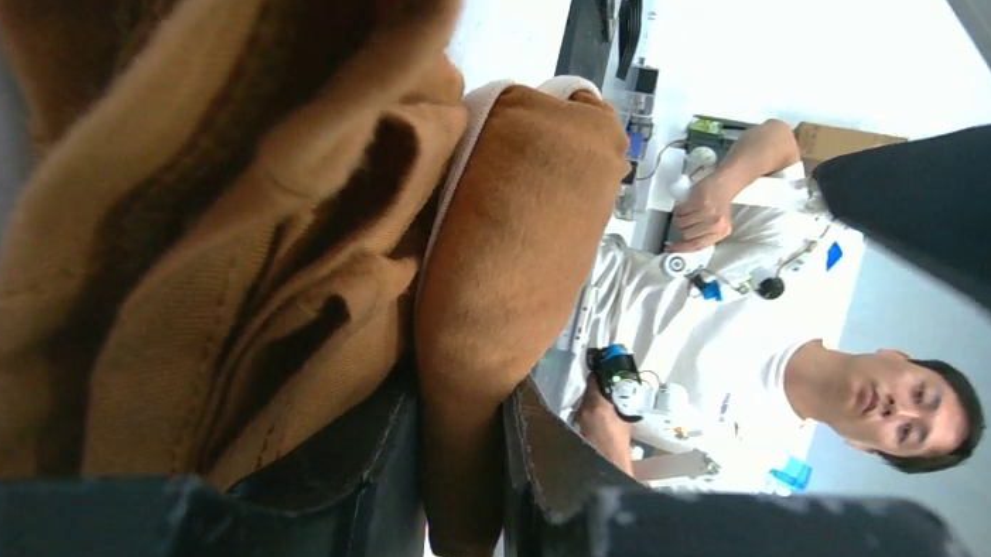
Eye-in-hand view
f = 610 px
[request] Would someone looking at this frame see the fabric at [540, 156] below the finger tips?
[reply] no
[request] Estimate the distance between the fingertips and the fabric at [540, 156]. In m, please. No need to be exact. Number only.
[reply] 0.06
